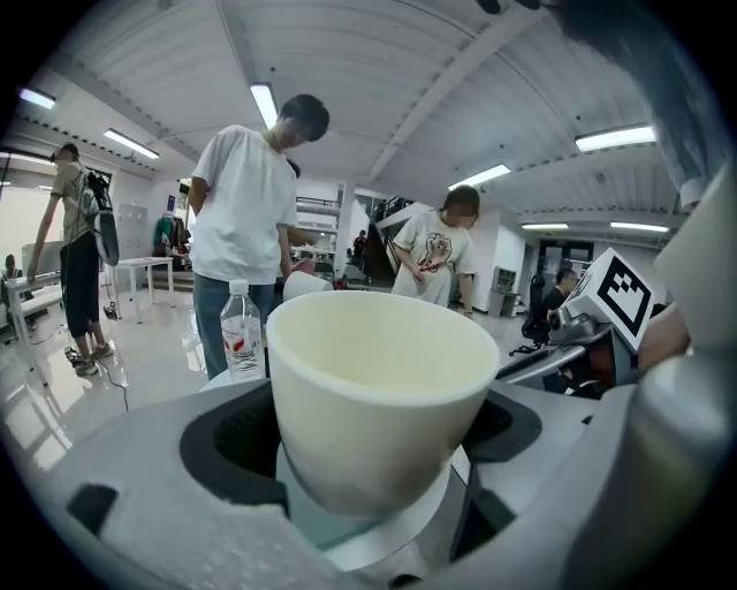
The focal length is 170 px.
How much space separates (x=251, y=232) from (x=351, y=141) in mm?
2824

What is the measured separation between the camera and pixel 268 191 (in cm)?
58.1

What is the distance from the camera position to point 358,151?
256.2 centimetres

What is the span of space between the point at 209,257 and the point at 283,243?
14.43 inches

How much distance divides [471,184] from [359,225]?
2.805 metres

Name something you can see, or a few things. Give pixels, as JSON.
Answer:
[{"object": "cup", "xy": [379, 379]}]

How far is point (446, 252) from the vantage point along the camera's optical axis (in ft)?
3.552

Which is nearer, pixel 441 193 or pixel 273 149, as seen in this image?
pixel 273 149

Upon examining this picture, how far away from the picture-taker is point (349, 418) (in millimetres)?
44

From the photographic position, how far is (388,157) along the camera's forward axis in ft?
8.248

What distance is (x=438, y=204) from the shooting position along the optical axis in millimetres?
3993

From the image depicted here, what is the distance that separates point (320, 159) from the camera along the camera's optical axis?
2.880m

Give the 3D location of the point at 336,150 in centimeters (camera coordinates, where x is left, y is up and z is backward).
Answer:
(57.1, 256.2, -255.5)

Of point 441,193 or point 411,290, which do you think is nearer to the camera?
point 411,290

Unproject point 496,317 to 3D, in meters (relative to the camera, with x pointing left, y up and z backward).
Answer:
(-3.164, -0.577, -3.730)

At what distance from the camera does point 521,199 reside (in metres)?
2.794

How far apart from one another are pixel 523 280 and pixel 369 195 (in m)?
5.103
